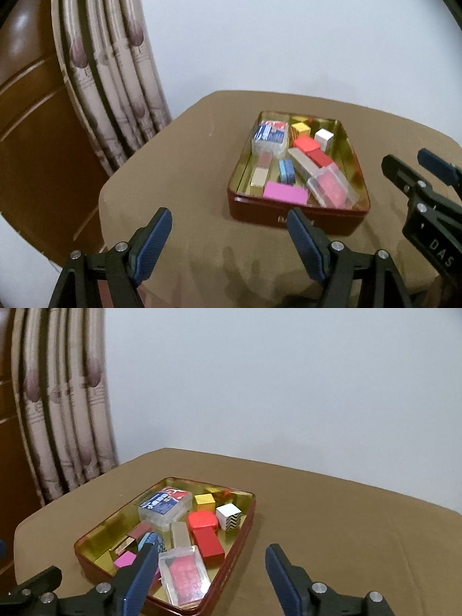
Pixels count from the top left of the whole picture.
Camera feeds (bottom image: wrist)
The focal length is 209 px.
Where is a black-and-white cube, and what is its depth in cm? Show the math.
Pixel: (229, 516)
Edges: (225, 504), (234, 528)
Apparent span = sqrt((234 - 225)**2 + (528 - 504)**2) = 26 px
True span ~ 4.2 cm
Depth = focal length * true span / apparent span = 209 * 4.2 / 26 = 33.8 cm
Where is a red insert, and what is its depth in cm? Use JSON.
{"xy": [185, 574], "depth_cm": 22.7}
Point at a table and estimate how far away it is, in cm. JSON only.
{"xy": [349, 533], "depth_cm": 31.4}
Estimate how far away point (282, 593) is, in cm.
8.3
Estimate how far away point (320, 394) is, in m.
0.47
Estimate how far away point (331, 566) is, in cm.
25.1
